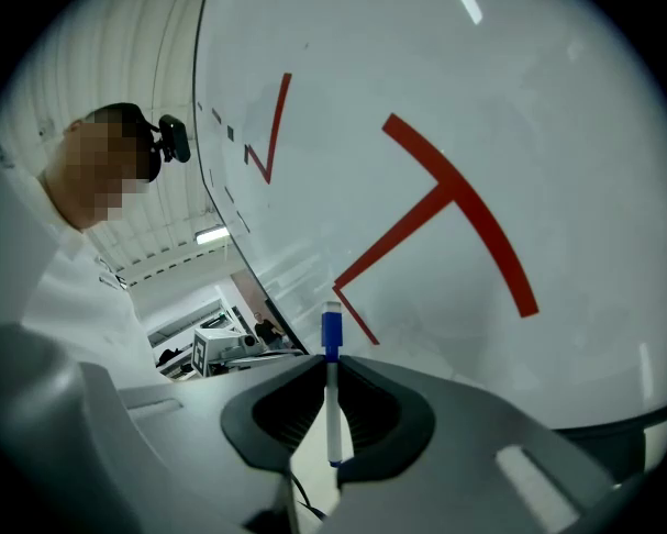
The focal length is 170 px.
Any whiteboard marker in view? Yes
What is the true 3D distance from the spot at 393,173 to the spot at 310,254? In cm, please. 12.3 centimeters
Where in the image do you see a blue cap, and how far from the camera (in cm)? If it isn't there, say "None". 330,326, 11.6 centimeters
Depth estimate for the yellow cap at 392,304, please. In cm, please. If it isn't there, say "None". None
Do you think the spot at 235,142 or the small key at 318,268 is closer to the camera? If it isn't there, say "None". None
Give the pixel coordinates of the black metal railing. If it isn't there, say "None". None
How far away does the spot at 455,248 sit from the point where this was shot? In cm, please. 7.3 centimeters
